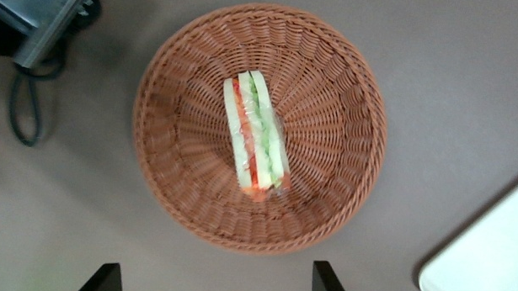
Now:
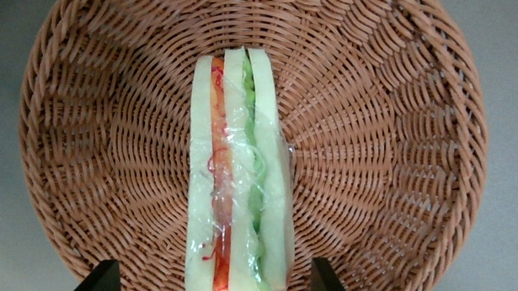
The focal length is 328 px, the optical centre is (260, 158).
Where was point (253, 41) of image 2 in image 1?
[252, 66]
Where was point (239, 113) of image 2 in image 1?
[250, 104]
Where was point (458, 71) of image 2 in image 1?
[359, 66]
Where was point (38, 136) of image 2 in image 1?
[144, 136]
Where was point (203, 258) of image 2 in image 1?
[245, 169]
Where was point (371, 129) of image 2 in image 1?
[326, 104]
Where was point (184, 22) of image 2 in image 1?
[212, 62]
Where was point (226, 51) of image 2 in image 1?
[239, 74]
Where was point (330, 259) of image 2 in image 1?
[318, 188]
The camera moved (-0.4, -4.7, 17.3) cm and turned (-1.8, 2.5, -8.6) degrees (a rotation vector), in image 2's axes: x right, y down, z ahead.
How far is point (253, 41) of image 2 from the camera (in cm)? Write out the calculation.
Match in image 1: (252, 66)
Lens distortion: small
Without the rotation = (252, 66) rotated by (1.8, -2.5, 8.6) degrees = (252, 53)
Parallax in y = 53 − 41 = 12 px
Pixels from centre = 53 − 158 = -105 px
Depth = (focal length × move down − pixels from centre × move ahead) / parallax = (328 × (-4.7) − (-105) × 17.3) / 12 = (-1541.6 − (-1816.5)) / 12 = 274.9 / 12 = 22.9 cm
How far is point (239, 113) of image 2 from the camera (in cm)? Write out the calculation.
Match in image 1: (250, 104)
Lens distortion: small
Without the rotation = (250, 104) rotated by (1.8, -2.5, 8.6) degrees = (245, 91)
Parallax in y = 91 − 113 = -22 px
Pixels from centre = 91 − 158 = -67 px
Depth = (focal length × move down − pixels from centre × move ahead) / parallax = (328 × (-4.7) − (-67) × 17.3) / (-22) = (-1541.6 − (-1159.1)) / (-22) = -382.5 / (-22) = 17.4 cm
